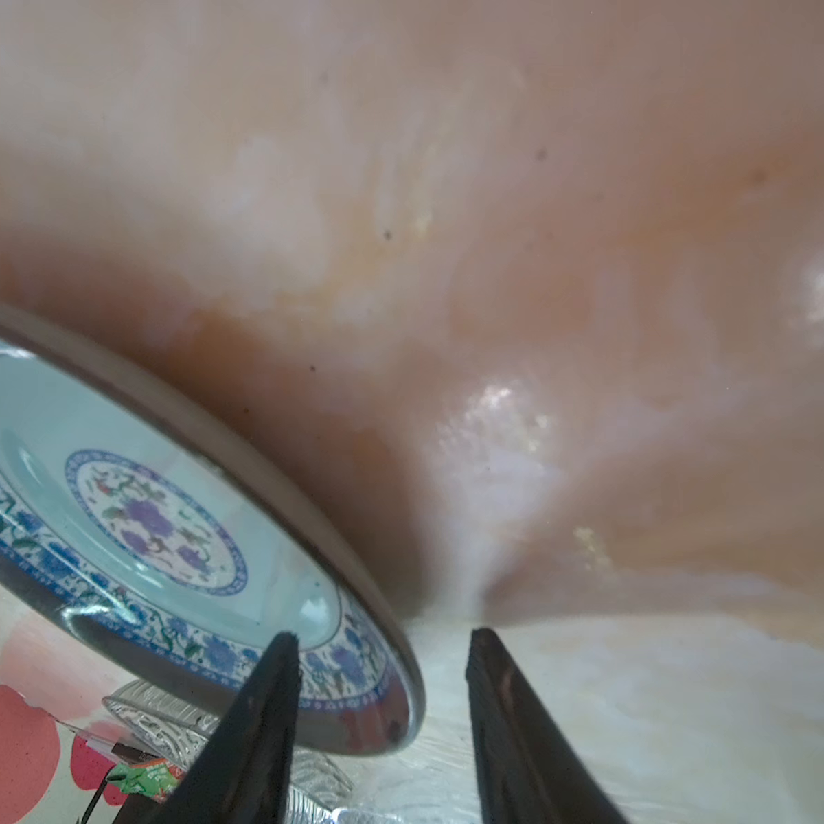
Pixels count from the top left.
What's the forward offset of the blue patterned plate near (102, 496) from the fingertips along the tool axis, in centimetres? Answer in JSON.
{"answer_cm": 3.4}

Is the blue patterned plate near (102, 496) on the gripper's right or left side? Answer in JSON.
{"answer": "left"}

